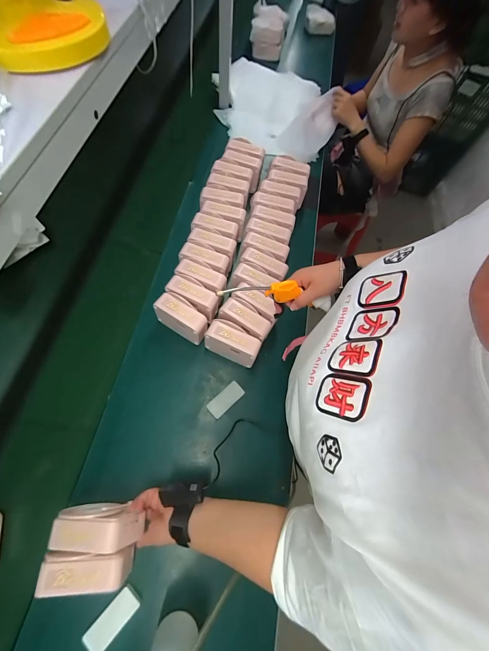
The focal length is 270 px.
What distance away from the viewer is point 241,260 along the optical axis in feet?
2.31

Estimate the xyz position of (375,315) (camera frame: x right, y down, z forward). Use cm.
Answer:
(13.8, -1.1, 28.8)

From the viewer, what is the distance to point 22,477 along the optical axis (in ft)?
1.82

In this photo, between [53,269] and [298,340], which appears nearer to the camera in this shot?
[298,340]

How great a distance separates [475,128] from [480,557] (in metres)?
2.21

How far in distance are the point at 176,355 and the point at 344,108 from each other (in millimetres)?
1014

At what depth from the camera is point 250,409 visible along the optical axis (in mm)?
645

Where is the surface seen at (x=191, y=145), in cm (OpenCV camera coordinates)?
(-23.5, -80.2, 121.2)

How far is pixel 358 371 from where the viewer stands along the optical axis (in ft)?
0.85

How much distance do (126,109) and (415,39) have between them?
933 millimetres

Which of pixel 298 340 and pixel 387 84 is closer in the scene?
pixel 298 340

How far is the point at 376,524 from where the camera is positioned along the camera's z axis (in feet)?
0.60

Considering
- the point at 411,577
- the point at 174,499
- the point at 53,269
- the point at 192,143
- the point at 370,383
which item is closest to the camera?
the point at 411,577

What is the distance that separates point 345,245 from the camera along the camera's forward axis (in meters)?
1.36

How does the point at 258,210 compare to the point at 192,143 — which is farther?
the point at 192,143

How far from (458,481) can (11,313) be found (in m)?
0.98

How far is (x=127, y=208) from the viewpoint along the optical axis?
1.35 meters

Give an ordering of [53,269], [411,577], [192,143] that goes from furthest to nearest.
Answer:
[192,143]
[53,269]
[411,577]

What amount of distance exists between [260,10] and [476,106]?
120.0 cm

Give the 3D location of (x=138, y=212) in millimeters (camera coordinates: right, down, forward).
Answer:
(-543, -579, 1395)

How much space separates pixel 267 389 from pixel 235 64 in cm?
122.3

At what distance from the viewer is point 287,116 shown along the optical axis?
3.610 ft

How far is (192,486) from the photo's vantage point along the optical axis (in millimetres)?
435
